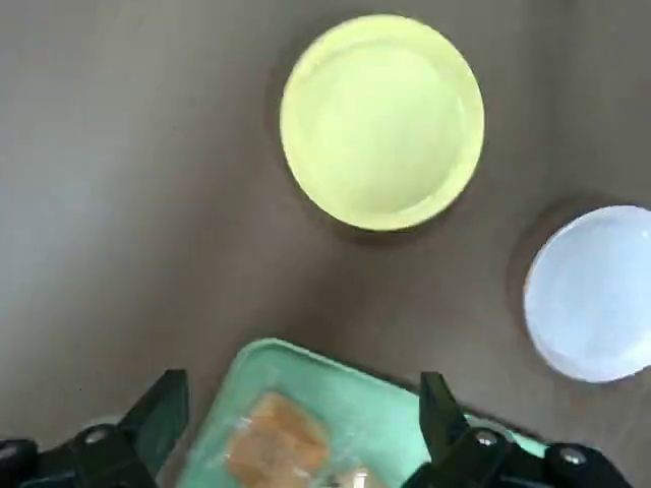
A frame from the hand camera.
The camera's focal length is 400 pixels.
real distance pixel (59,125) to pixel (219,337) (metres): 0.234
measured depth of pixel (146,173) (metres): 0.352
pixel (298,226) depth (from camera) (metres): 0.374
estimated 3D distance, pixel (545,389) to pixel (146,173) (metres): 0.464
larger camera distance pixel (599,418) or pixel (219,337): pixel (599,418)
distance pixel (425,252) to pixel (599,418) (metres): 0.286
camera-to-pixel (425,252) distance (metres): 0.391
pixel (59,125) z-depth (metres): 0.338
